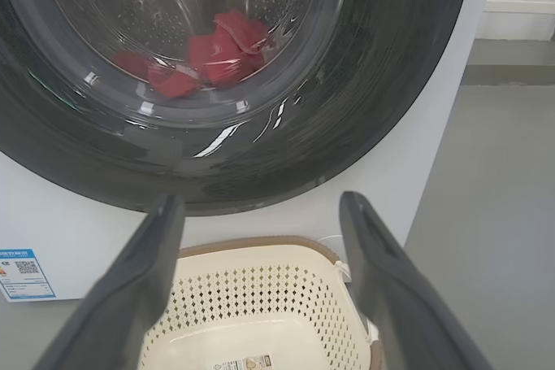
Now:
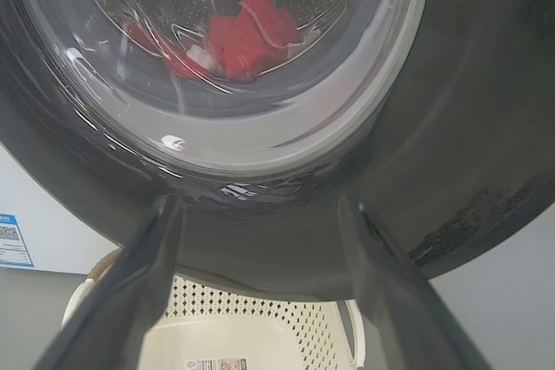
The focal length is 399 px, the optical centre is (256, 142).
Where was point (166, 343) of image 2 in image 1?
[191, 350]
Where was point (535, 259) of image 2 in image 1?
[536, 221]
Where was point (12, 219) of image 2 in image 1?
[30, 253]
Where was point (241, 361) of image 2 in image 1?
[265, 357]
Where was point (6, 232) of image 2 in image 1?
[25, 267]
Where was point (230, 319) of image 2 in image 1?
[249, 320]
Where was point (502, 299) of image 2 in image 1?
[509, 264]
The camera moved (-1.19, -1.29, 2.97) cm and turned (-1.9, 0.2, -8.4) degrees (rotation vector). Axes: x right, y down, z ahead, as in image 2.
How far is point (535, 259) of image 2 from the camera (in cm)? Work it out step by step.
Match in image 1: (536, 221)
Lens distortion: too large to triangulate
Estimated depth ~ 71.7 cm
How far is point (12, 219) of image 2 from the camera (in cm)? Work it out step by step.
Match in image 1: (30, 253)
Lens distortion: small
Without the rotation = (30, 253) rotated by (1.9, -0.2, 8.4) degrees = (17, 205)
Parallax in y = 205 - 219 = -14 px
Pixels from centre = 205 - 142 = 63 px
Depth = (focal length * move down - pixels from centre * move ahead) / parallax = (399 * (-1.29) - 63 * 2.97) / (-14) = (-514.71 - 187.11) / (-14) = -701.82 / (-14) = 50.1 cm
